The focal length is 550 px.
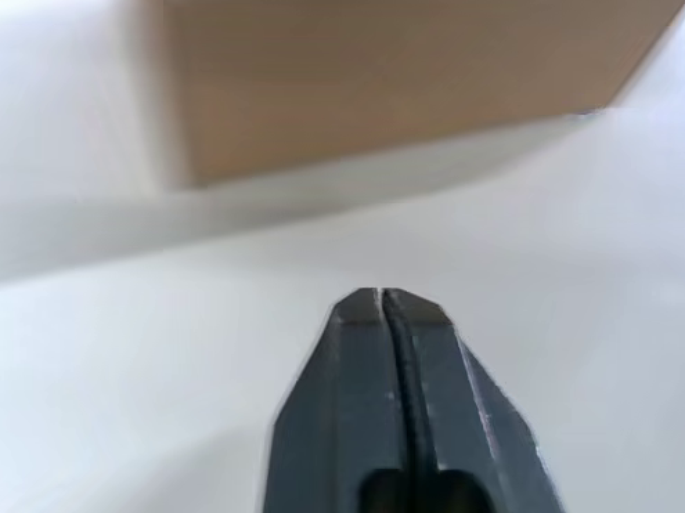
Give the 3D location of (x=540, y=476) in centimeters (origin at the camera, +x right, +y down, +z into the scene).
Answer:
(2.1, 2.4, 5.8)

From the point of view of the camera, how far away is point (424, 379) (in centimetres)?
6.5

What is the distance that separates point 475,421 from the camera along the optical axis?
0.061 metres

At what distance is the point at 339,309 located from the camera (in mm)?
80

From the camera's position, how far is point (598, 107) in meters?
0.175

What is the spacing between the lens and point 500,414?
2.46 inches

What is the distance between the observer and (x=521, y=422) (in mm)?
63

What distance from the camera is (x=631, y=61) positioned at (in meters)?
0.160

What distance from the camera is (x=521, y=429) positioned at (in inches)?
2.43

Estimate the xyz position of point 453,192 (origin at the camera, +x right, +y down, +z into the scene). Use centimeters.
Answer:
(3.0, -1.7, 15.0)

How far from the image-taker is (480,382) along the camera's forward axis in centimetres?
6.6
